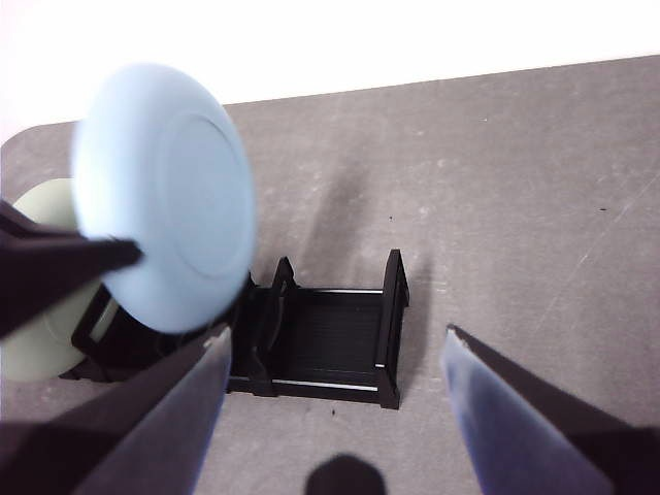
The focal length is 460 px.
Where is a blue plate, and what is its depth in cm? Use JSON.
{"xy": [170, 196], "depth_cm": 27.8}
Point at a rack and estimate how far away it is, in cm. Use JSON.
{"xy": [331, 357], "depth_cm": 44.8}
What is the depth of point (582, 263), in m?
0.456
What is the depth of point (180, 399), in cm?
9.5
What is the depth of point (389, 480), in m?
0.372
